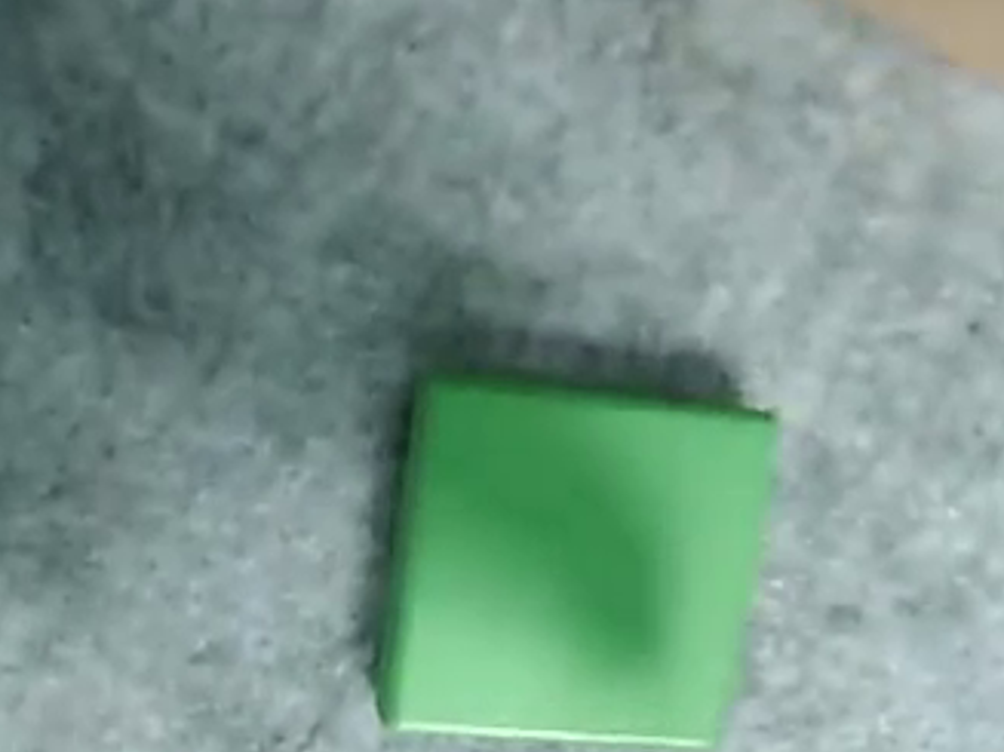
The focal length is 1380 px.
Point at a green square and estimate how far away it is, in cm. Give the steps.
Location: (575, 560)
Edges: (388, 545), (756, 590)
Apparent size = √((756 − 388)² + (590 − 545)²) = 371 px
Physical size ≈ 3.9 cm
Distance from the camera = focal length × physical size ÷ apparent size = 1380 × 3.9 ÷ 371 = 14.5 cm
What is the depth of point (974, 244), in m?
0.15
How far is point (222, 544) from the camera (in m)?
0.14
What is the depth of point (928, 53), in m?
0.15
